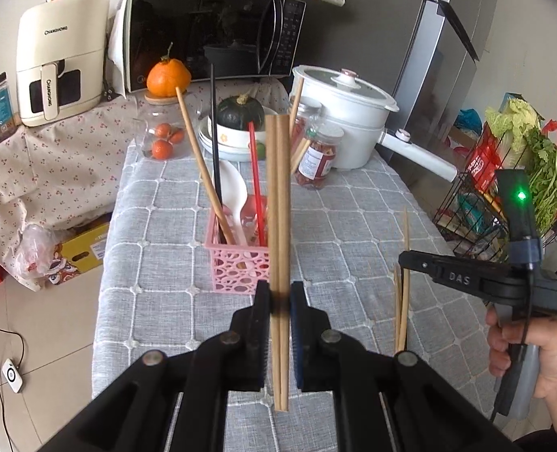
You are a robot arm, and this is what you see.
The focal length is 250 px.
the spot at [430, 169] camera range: 48 cm
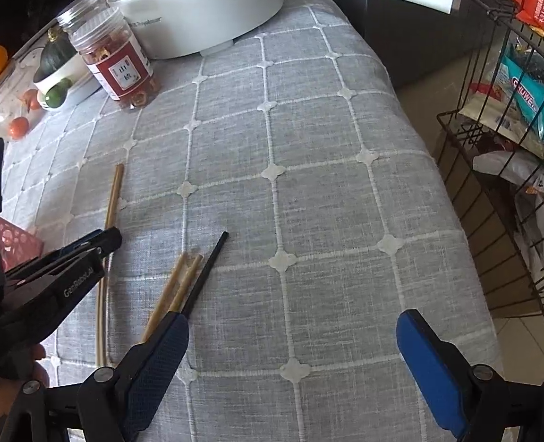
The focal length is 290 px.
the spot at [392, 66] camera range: 52 cm
